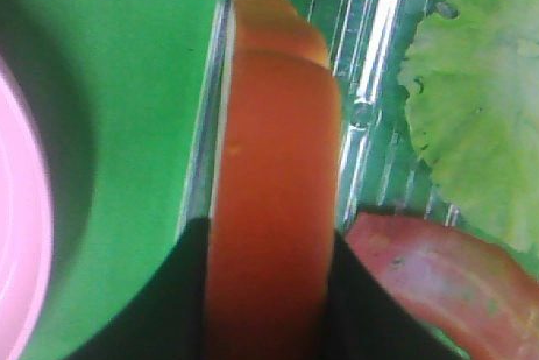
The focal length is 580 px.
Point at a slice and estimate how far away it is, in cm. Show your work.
Location: (274, 203)
Opposite edges: (215, 199), (334, 209)
Size in pixels = √((334 − 215)² + (209 − 199)²) = 119 px
Real size ≈ 1.8 cm
Distance = focal length × real size ÷ size in pixels = 580 × 1.8 ÷ 119 = 8.8 cm
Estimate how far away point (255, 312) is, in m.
0.083
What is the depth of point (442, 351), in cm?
7.4
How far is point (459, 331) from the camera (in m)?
0.234
